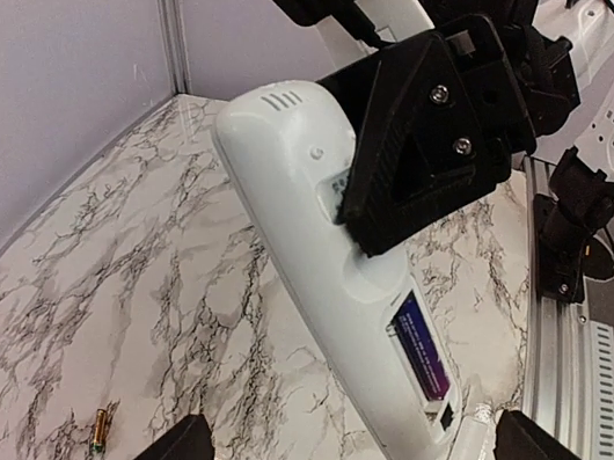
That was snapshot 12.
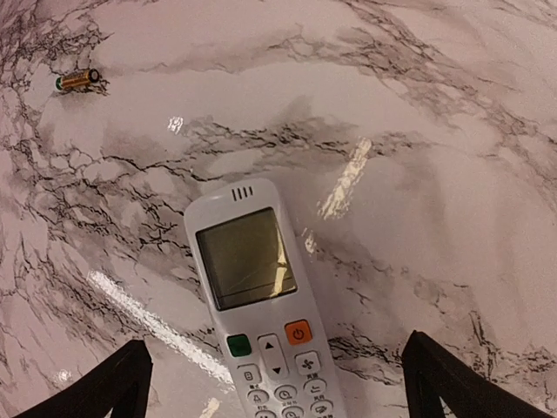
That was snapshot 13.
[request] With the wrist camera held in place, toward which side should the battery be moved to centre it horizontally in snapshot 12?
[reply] left
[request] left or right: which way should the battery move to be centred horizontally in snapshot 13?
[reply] right
